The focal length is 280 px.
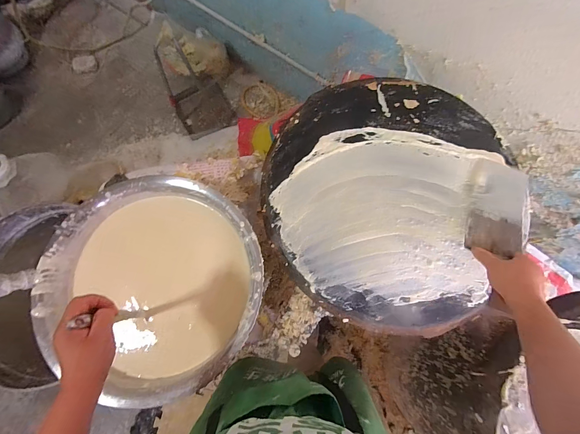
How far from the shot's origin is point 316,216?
2.109ft

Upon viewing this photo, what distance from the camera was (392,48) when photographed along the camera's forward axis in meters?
0.95

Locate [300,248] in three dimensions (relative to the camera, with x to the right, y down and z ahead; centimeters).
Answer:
(2.4, 7.0, 64.1)

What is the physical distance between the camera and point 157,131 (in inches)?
62.22

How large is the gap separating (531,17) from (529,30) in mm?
33

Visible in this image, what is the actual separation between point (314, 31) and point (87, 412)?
4.158ft

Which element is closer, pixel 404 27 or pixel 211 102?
pixel 404 27

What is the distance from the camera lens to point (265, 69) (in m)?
1.55

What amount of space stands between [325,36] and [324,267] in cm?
92.6

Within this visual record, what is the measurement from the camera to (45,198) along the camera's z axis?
1.20 metres

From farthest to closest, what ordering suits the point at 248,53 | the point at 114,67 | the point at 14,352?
the point at 114,67
the point at 248,53
the point at 14,352

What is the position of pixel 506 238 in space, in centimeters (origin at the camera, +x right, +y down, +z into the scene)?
(46.2, 4.5, 60.5)

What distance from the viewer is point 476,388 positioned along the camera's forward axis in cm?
63.3

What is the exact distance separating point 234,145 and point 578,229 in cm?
153.0

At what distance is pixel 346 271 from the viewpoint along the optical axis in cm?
62.5

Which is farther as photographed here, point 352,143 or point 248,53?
point 248,53

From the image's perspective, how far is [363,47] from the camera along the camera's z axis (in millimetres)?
1021

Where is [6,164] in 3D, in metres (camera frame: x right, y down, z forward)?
(-0.986, -0.183, 0.987)

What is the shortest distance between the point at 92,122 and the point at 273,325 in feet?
5.27

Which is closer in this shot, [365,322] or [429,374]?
[365,322]

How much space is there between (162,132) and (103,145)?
12.88 inches

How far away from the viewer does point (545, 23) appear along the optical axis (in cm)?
65.1

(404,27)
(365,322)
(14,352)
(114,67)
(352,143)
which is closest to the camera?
(365,322)
